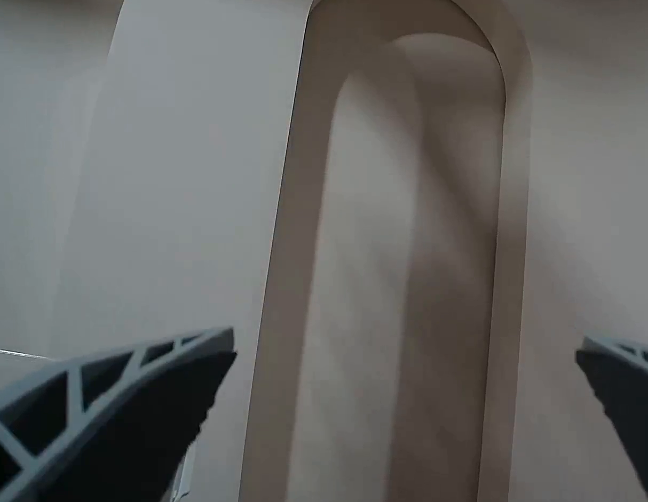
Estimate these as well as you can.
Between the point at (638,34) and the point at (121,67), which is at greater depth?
The point at (638,34).

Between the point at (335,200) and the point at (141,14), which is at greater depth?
The point at (335,200).

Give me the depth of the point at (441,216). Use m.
Approx. 1.73 meters.

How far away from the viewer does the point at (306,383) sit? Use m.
Approx. 1.59 meters.

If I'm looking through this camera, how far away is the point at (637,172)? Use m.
Approx. 1.73 meters.

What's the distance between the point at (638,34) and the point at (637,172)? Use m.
Approx. 0.58 meters.

